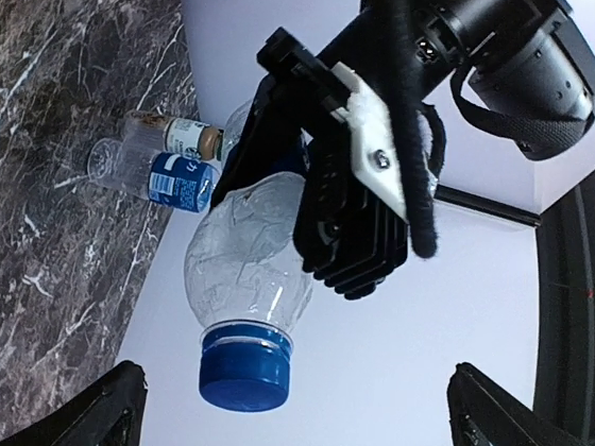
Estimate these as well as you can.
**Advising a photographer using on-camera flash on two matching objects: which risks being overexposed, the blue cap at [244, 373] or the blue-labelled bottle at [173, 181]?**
the blue cap

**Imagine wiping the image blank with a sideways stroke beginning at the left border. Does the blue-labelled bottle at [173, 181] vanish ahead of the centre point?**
yes

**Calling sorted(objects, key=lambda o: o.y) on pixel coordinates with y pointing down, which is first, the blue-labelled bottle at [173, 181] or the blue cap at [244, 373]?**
the blue-labelled bottle

